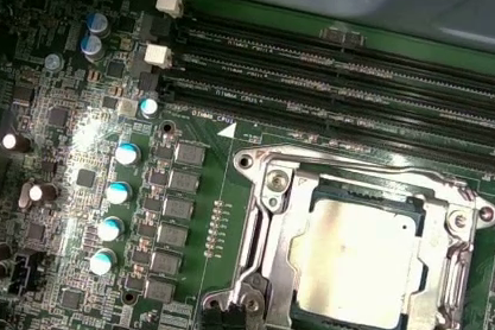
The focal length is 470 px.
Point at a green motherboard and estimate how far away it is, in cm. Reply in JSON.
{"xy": [76, 106], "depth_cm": 18.5}
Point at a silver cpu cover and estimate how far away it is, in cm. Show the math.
Location: (356, 254)
Endpoints: (244, 240), (466, 281)
Apparent span = √((466 − 244)² + (281 − 240)²) = 226 px
Actual span ≈ 8.3 cm
Depth = focal length × actual span ÷ apparent span = 470 × 8.3 ÷ 226 = 17.3 cm
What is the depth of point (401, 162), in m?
0.180
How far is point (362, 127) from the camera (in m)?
0.181
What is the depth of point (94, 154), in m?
0.184
